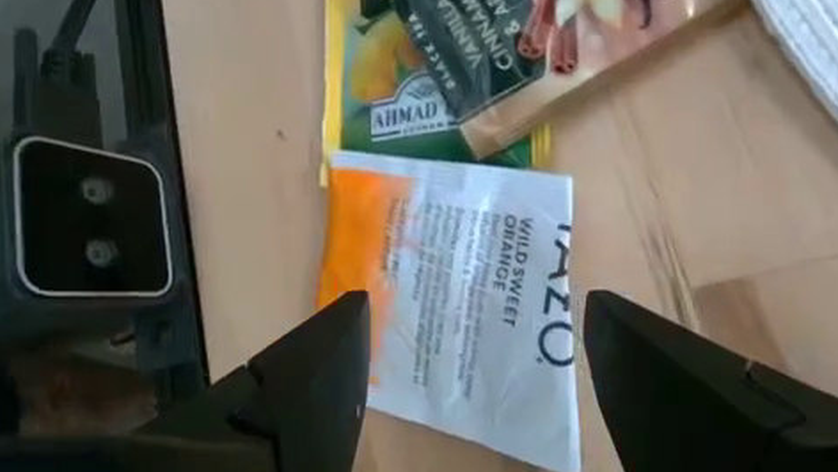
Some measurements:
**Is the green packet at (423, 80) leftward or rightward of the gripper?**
Left, that's it.

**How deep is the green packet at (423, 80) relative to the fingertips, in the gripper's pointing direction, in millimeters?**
58 mm forward.

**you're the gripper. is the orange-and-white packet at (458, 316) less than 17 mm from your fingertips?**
no

